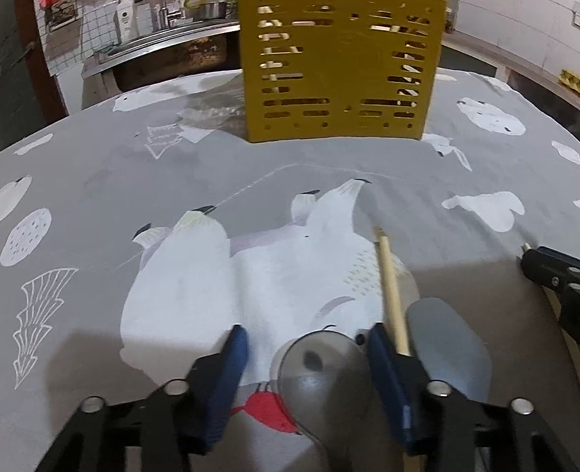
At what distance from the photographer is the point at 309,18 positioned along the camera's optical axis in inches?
6.35

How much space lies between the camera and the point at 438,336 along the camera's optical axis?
0.381 feet

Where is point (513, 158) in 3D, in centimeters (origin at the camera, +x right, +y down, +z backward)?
(21.8, -8.3, -22.4)

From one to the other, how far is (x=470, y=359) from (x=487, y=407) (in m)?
0.051

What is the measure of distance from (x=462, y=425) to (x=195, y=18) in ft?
5.282

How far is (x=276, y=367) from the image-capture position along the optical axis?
111mm

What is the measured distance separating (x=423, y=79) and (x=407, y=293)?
174 millimetres

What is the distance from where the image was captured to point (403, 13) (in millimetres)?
157

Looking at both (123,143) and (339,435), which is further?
(123,143)

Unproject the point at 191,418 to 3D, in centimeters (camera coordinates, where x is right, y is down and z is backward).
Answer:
(-2.7, 4.8, -6.5)

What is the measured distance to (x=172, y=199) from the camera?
0.184m

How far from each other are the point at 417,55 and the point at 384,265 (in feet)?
0.550

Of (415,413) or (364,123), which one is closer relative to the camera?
(415,413)

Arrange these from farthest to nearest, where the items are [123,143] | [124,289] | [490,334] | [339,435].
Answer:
[123,143] → [124,289] → [490,334] → [339,435]

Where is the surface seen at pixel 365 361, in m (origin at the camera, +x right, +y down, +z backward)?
(0.031, 0.051, -0.111)

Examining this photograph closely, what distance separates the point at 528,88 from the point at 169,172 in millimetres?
1617

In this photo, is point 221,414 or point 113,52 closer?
point 221,414

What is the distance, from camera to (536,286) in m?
0.130

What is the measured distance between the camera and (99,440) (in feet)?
0.157

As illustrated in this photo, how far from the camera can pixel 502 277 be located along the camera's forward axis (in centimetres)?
13.5

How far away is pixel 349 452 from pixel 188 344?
0.080 m

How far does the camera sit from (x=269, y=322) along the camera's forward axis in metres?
0.125

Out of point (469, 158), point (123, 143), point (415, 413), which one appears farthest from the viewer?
point (123, 143)
